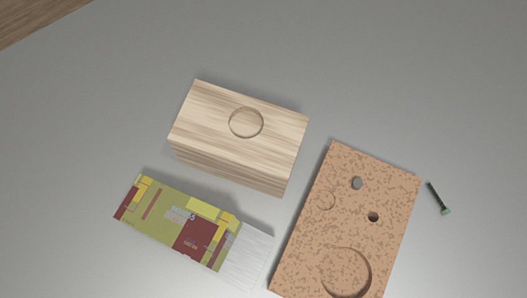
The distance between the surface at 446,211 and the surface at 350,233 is 4.1 inches.
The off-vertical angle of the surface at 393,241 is 90°.
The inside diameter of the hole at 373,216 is 0.4 inches.
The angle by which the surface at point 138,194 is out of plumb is 72°.
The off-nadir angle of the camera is 20°.
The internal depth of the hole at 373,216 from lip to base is 0.8 inches.
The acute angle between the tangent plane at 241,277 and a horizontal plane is 0°.
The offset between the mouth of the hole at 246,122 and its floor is 0.4 inches.
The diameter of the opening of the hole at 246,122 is 1.2 inches.
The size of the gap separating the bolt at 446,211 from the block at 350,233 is 0.4 inches.
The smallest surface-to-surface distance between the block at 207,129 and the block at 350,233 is 0.9 inches.
